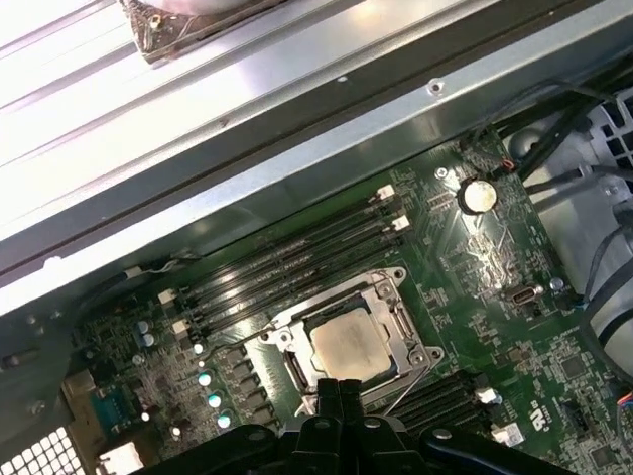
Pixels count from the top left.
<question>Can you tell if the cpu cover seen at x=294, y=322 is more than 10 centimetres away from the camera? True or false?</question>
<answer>True</answer>
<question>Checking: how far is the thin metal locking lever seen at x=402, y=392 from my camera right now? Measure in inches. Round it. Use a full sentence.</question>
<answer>The range from the camera to the thin metal locking lever seen at x=402, y=392 is 10 inches.</answer>
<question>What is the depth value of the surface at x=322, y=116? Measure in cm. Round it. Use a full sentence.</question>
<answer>The camera sees the surface at x=322, y=116 at a depth of 11 centimetres.</answer>
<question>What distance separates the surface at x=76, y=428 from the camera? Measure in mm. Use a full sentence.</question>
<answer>The estimated depth of the surface at x=76, y=428 from the camera is 226 millimetres.</answer>
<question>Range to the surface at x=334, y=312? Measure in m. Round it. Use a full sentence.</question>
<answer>The depth of the surface at x=334, y=312 is 0.25 metres.</answer>
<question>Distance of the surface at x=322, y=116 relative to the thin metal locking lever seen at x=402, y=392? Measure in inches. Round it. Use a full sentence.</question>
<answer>Measured point to point, the thin metal locking lever seen at x=402, y=392 and the surface at x=322, y=116 are 8 inches apart.</answer>
